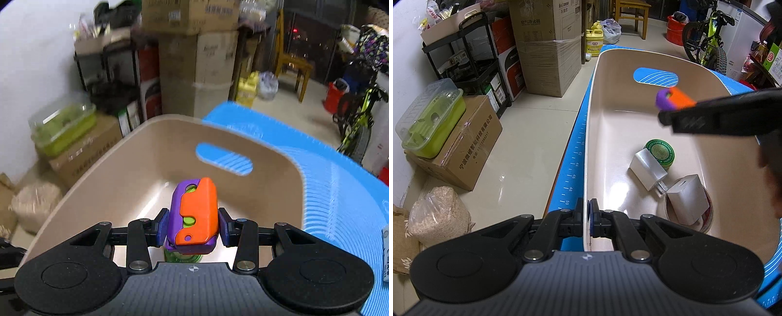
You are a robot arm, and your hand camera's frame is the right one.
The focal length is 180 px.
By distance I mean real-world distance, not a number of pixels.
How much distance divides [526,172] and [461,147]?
1.037ft

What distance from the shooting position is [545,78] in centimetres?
94.8

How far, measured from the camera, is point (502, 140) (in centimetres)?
87.7

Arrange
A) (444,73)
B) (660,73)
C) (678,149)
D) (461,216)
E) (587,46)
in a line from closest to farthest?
(678,149), (660,73), (461,216), (444,73), (587,46)

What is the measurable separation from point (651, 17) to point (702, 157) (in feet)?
10.380

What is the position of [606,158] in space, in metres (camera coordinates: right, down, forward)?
(0.028, -0.001, 0.270)

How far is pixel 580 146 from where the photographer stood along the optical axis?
28.2 cm

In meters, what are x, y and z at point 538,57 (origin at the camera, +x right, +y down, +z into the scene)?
(-0.264, -0.535, 0.840)

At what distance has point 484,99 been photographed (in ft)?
2.330

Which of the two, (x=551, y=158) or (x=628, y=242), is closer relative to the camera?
(x=628, y=242)

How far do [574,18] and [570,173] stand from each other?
962 mm

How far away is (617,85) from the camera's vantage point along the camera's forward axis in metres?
0.287

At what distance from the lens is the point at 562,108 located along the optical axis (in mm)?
1004

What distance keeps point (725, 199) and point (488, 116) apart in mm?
911

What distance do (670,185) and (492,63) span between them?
3.144 feet

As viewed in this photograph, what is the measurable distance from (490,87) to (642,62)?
0.840m

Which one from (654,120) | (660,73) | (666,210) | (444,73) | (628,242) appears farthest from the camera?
(444,73)

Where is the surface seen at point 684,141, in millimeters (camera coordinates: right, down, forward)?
(175, -30, 292)

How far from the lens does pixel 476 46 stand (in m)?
0.688

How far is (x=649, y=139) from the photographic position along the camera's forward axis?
0.961 ft

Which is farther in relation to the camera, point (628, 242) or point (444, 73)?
point (444, 73)

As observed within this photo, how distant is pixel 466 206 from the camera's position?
676 mm
